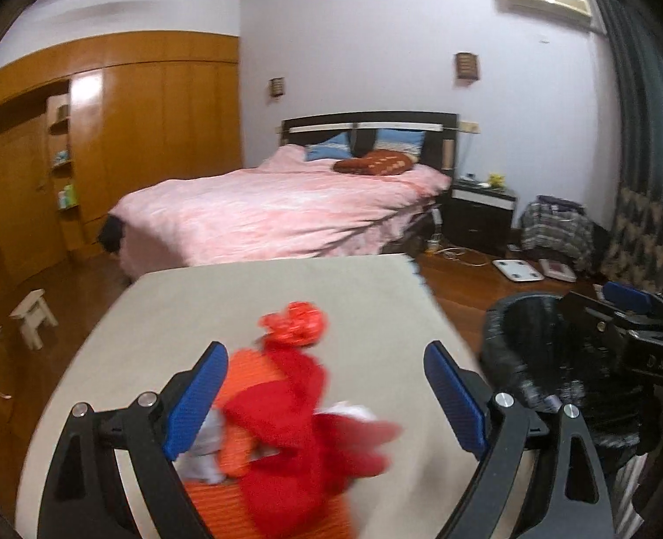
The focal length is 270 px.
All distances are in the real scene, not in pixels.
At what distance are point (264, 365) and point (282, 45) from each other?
359.6cm

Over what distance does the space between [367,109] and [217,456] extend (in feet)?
8.905

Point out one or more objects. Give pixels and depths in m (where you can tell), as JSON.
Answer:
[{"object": "knotted red bag", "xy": [296, 322], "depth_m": 0.308}, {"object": "wooden wardrobe", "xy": [106, 141]}, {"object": "nightstand", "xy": [482, 206], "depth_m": 1.665}, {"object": "beige table", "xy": [194, 320], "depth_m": 0.363}, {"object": "small stool", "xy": [34, 314]}, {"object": "pink cover", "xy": [281, 211], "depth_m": 0.828}]

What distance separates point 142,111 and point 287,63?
177.9 cm

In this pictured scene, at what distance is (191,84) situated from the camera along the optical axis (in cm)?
242.7

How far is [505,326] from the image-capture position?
1.107 feet

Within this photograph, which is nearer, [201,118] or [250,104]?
[201,118]

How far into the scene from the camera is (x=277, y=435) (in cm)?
15.6

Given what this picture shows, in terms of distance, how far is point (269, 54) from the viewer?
2.539 meters

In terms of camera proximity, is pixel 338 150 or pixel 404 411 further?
pixel 338 150

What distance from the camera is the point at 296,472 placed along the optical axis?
149mm

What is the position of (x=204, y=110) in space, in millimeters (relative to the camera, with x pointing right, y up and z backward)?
(-1619, 2056, -2733)

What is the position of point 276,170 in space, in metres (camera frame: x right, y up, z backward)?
(-0.468, 0.854, -2.183)

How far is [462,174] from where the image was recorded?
198.9 cm

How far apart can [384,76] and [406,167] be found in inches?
42.20

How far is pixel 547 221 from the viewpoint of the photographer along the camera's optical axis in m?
1.461

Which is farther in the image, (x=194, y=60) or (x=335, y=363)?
(x=194, y=60)

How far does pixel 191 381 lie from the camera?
0.075 metres
